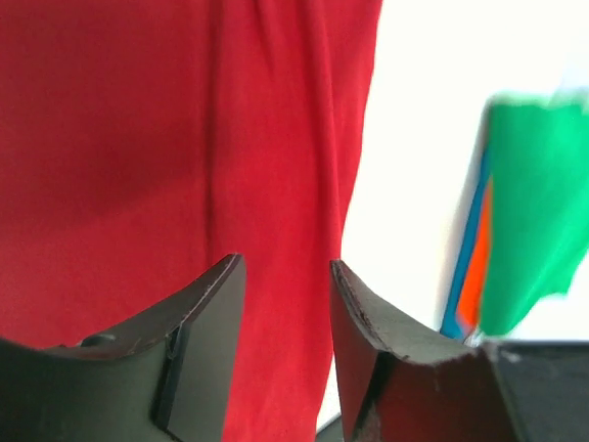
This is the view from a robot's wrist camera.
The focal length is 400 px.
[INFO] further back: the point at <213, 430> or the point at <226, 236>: the point at <226, 236>
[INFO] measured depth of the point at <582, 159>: 0.409 metres
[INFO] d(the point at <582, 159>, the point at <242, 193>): 0.381 metres
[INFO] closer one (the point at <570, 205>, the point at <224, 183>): the point at <224, 183>
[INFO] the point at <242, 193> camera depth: 0.222 metres
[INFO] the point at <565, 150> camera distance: 0.388 metres
